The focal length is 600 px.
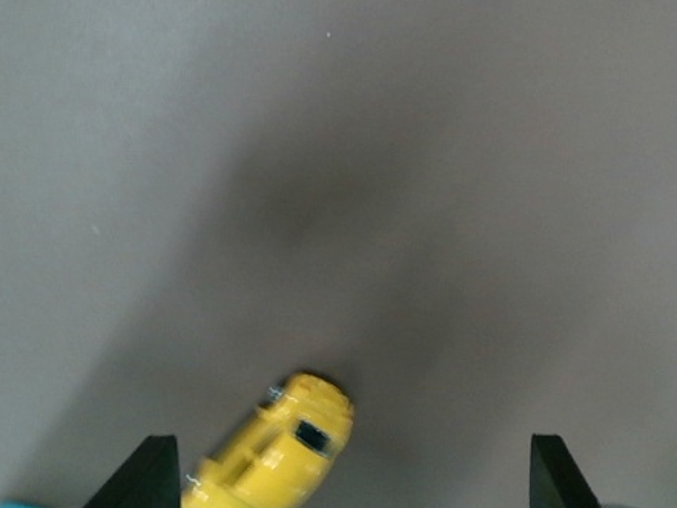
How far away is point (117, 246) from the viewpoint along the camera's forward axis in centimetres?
29.8

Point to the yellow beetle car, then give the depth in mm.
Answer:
[274,458], 309 mm

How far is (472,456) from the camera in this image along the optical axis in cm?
38.2

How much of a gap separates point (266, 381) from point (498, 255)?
148 mm

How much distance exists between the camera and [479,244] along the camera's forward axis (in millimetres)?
333

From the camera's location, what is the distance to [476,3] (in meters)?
0.289

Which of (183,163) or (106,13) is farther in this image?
(183,163)

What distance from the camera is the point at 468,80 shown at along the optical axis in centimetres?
30.1

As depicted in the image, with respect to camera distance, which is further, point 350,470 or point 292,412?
point 350,470

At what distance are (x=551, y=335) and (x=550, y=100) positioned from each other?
0.145 m

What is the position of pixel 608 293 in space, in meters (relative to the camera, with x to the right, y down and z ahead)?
(0.170, 0.025, 0.361)

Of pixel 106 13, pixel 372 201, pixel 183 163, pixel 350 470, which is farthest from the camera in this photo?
pixel 350 470

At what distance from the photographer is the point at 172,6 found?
0.877ft

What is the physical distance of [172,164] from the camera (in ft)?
0.953

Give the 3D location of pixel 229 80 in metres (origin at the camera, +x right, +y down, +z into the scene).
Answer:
(-0.051, -0.082, 0.282)

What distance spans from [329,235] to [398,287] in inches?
2.00

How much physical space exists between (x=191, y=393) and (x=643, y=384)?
0.292m

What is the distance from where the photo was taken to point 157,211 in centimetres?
29.6
